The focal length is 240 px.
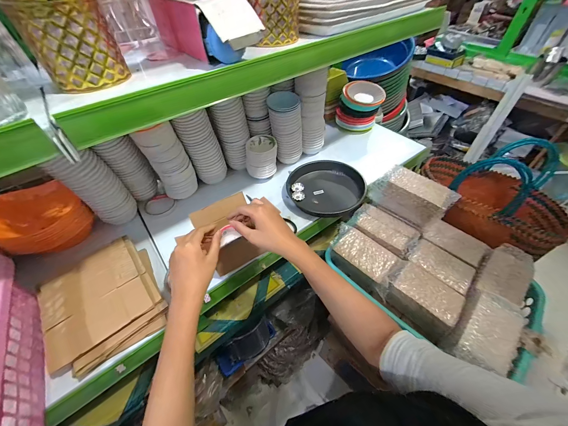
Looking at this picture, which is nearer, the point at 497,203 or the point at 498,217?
the point at 498,217

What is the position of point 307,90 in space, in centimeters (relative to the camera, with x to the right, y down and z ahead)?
(6.6, -34.6, 67.9)

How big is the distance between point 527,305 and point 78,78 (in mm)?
964

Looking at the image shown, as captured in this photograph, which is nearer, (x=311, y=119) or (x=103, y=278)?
(x=103, y=278)

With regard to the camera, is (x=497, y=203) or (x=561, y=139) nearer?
(x=497, y=203)

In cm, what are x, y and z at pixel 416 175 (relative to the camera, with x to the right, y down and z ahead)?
(34.2, -9.7, 62.0)

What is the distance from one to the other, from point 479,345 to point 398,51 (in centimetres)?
111.1

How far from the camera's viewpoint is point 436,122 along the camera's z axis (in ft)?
6.617

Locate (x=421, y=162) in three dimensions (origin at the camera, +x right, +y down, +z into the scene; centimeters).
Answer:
(51.1, -18.7, 89.2)

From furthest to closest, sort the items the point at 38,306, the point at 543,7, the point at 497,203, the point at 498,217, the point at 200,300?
the point at 543,7 > the point at 497,203 > the point at 498,217 > the point at 38,306 > the point at 200,300

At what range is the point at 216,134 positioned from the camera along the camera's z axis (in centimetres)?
67.0

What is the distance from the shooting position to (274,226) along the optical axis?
0.401m

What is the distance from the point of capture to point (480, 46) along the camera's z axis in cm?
172.2

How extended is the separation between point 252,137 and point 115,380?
63.4cm

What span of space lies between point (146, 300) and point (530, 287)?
0.824 meters

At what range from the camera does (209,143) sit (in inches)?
25.77

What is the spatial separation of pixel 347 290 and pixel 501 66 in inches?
82.60

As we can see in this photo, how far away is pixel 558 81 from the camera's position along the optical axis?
148.0 cm

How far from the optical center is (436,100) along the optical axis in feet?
6.871

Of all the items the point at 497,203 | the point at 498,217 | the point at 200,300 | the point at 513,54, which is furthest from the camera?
the point at 513,54

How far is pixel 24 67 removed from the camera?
0.344 meters

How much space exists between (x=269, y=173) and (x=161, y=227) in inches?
13.52

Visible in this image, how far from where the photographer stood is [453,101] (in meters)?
1.965
